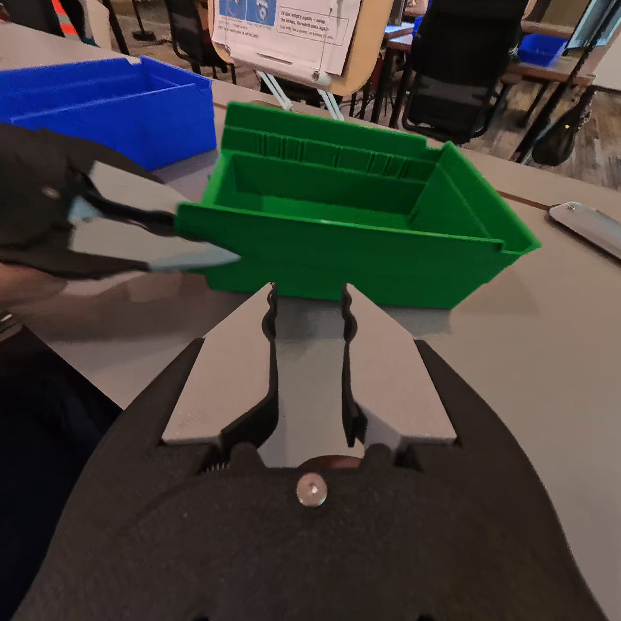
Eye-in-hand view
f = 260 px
Is the point at column 46, row 79 set back farther from the camera than the point at column 442, row 73?
Answer:
No
Is the point at column 164, row 142 set back farther from the camera than the point at column 249, row 254?
Answer:
Yes
Is the point at column 72, row 394 set back farther from the camera than the point at column 1, row 90?
Answer:
No
How far apart, point to point, are the point at column 72, row 394 and the point at column 46, row 79 in centimetres?
Answer:
50.7 cm
Distance from the point at column 442, row 73 to the point at column 1, row 90 in centimetres?
Answer:
201.4 cm
distance camera the point at column 17, row 336
Use centimetres.
Answer:
37.5 cm
Give an estimate of the distance between the point at column 164, row 142 and the point at column 249, row 254. Use centimetres.
Answer:
37.0 cm
